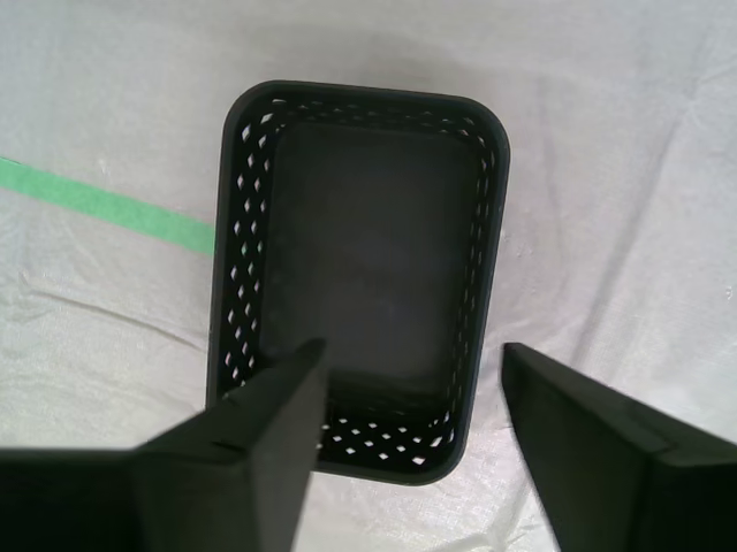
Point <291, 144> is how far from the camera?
26.6 cm.

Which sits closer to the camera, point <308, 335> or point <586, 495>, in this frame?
Point <586, 495>.

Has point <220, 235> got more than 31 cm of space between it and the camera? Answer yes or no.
No.

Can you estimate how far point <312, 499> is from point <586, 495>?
27.1 cm.

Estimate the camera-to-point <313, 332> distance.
28.2 cm.

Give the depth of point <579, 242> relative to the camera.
25.9 cm.

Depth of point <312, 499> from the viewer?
30.2 cm.

